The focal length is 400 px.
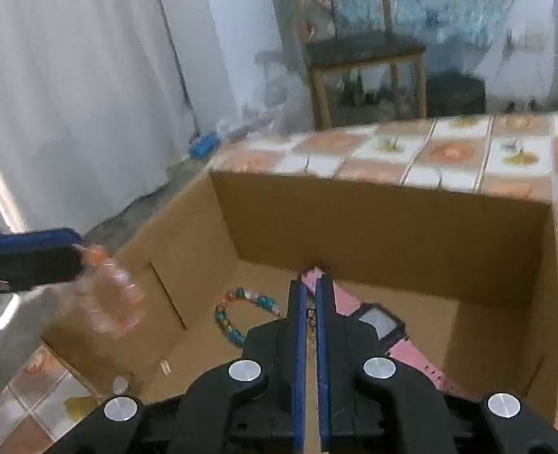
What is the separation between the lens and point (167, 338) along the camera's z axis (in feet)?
1.128

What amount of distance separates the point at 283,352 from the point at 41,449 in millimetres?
334

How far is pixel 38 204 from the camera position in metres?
1.239

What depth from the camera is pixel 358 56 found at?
1.172 meters

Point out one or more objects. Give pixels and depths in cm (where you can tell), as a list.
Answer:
- pink watch (376, 324)
- colourful bead bracelet (239, 317)
- wooden chair (357, 51): 122.9 cm

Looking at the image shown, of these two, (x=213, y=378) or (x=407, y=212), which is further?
(x=407, y=212)

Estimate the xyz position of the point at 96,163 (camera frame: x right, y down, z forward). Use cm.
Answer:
(-71.0, -23.4, 142.0)

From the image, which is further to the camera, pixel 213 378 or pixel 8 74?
pixel 8 74

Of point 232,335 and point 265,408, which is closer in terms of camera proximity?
point 265,408

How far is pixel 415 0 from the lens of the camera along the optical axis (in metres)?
1.520

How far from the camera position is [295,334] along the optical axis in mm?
95

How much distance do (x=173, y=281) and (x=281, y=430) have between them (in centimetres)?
28.9

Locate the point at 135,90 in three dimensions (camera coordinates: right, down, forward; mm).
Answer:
(-600, -549, 1505)

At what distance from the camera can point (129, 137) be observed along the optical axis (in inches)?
60.22

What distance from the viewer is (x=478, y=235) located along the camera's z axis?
0.884ft

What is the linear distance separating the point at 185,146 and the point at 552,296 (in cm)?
178.7

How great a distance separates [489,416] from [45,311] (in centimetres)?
136.9

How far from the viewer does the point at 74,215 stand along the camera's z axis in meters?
1.381
